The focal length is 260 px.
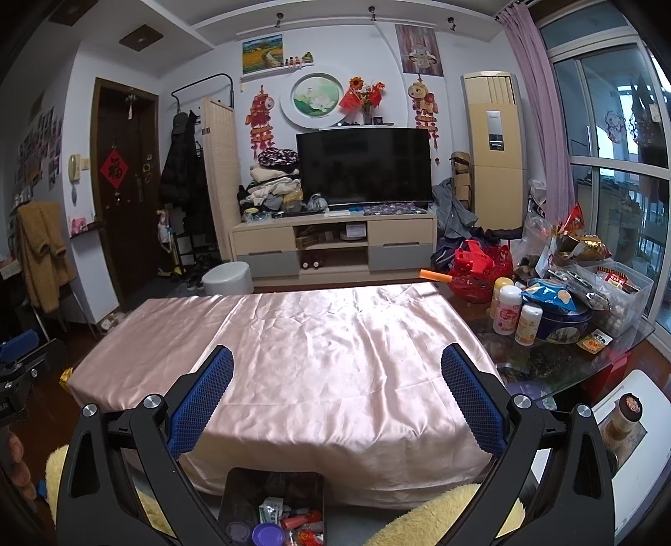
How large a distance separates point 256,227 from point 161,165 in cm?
149.4

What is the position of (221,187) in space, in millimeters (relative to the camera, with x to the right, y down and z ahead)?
(-822, -641, 1663)

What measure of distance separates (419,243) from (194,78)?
8.653ft

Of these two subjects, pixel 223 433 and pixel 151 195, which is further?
pixel 151 195

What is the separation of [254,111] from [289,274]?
1524 mm

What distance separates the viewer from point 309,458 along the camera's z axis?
328 mm

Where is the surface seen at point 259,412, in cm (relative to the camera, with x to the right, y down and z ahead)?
(-12.3, 22.3, 36.9)

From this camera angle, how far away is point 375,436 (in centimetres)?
31.5

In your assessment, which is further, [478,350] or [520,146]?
[520,146]

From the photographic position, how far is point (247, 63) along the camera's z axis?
5.596 feet

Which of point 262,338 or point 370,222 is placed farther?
point 370,222

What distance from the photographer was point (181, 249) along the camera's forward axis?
7.208 feet

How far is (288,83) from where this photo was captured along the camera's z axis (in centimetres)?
180.3

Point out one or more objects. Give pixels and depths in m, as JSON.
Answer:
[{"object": "dark square trash bin", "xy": [275, 487], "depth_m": 0.444}]

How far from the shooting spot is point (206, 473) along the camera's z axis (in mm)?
370

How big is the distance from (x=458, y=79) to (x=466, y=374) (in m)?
2.700

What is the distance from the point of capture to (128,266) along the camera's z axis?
5.968 feet

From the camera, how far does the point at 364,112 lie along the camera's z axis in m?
1.898
